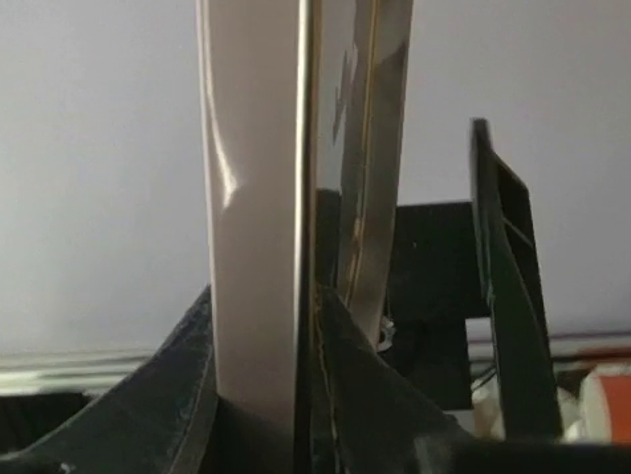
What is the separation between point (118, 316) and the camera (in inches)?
33.57

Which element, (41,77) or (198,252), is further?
(198,252)

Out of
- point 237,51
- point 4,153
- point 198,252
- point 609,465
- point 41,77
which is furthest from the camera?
point 198,252

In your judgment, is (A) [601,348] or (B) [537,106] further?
(A) [601,348]

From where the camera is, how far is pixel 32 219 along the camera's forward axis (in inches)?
30.51

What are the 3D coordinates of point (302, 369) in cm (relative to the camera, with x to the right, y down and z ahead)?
(-0.2, 1.4, 9.5)

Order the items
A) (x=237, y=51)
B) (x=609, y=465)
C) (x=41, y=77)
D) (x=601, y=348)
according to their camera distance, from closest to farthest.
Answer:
(x=609, y=465), (x=237, y=51), (x=41, y=77), (x=601, y=348)

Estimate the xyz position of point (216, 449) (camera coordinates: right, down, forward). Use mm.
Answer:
(-11, 23, 94)

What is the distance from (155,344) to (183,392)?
80.6cm

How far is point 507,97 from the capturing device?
70.0 cm

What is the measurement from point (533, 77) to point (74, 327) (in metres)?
0.504

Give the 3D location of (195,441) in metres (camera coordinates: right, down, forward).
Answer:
(-0.011, 0.019, 0.081)

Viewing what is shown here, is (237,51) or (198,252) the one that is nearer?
(237,51)

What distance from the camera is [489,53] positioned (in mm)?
673

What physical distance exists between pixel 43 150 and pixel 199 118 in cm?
14.2

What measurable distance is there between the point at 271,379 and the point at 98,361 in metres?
0.817

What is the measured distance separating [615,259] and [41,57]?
54.3cm

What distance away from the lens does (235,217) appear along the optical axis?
0.088 meters

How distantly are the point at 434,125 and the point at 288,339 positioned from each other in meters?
0.641

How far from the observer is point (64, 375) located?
86.5 centimetres

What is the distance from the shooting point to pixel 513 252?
1.040 feet

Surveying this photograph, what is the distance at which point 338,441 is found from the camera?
0.255ft

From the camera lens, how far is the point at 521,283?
31.5 cm
